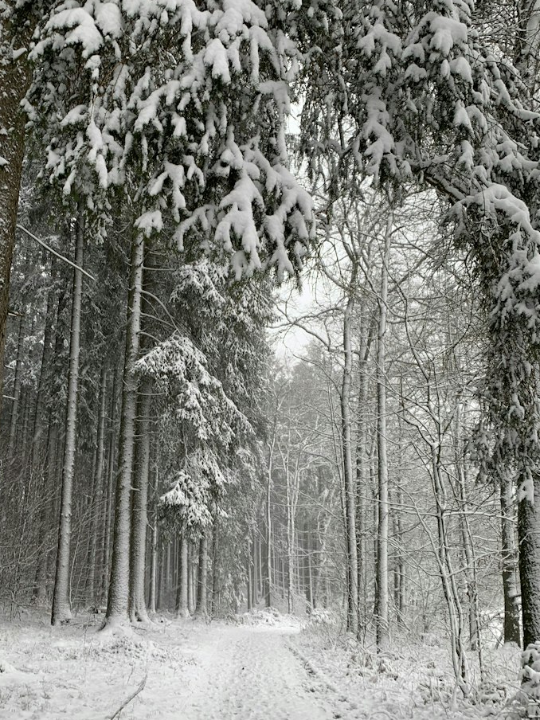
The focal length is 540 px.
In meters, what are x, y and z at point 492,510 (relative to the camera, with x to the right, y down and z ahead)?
(3.81, 2.64, 9.51)

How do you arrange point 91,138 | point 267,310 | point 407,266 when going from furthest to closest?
point 267,310, point 407,266, point 91,138

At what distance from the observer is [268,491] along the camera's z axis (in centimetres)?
2609

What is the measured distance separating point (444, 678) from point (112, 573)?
281 inches

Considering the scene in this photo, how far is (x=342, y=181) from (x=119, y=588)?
9809 mm

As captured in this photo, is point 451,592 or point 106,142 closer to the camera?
point 106,142

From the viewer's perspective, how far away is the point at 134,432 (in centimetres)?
1285

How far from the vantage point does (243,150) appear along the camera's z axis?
4.37 metres

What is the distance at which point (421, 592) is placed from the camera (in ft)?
55.6

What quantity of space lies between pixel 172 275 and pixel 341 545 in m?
15.4

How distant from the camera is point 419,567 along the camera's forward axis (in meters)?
11.1

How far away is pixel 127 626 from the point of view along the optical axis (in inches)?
427

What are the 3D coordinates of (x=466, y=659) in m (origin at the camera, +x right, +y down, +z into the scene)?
(2.33, 3.60, 6.42)

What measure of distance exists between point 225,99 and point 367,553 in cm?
2090

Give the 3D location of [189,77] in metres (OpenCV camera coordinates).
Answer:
(-0.53, -1.81, 3.61)

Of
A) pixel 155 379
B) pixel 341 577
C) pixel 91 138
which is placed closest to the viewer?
pixel 91 138

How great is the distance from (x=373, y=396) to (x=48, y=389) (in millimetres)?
10775

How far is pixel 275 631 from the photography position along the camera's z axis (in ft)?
63.3

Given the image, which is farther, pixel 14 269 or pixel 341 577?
pixel 341 577

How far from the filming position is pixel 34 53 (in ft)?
11.3

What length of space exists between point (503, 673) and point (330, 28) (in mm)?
8269

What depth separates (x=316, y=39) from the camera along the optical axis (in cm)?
433

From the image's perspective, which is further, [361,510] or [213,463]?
[361,510]
